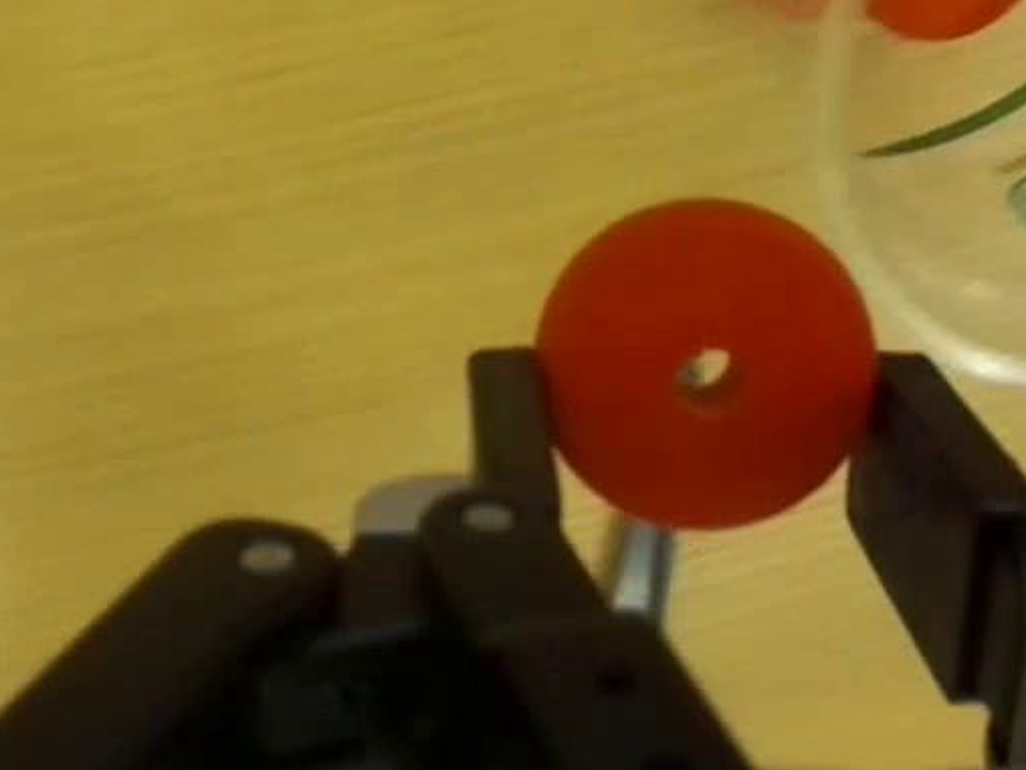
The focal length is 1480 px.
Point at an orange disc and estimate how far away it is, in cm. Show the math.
Position in the image: (635, 318)
Opposite edges: (676, 200), (743, 527)
Size in the image = √((743 - 676)² + (527 - 200)²) = 334 px
True size ≈ 3.7 cm
Depth = focal length × true size / size in the image = 1480 × 3.7 / 334 = 16.4 cm
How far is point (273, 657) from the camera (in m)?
0.109
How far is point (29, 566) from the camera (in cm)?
32.5
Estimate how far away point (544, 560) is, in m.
0.119
